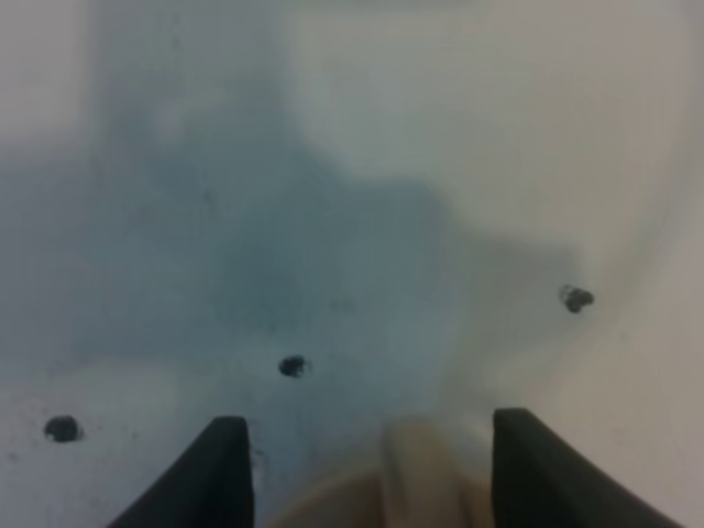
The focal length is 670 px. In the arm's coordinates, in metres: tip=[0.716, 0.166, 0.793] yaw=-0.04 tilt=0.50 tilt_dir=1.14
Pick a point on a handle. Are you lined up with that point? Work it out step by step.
Handle: at (420, 470)
Where the gripper would land: (332, 397)
Gap right in the picture ≈ 0.022 m
Gap up in the picture ≈ -0.019 m
Picture right, in the arm's axes = (cos(yaw), sin(yaw)) = (cos(-0.04), sin(-0.04)) = (0.999, -0.040)
Picture up, in the arm's axes = (-sin(yaw), cos(yaw)) = (0.040, 0.999)
Move = gap right × picture right + gap up × picture up = 0.022 × (0.999, -0.040) + (-0.019) × (0.040, 0.999) = (0.021, -0.020) m
Goal = tip + move = (0.716, 0.166) + (0.021, -0.020) = (0.737, 0.146) m
Distance to move = √(0.021² + (-0.020)²) = 0.029 m
Lined up (within 0.02 m)? 0.029 ≥ 0.02, so no
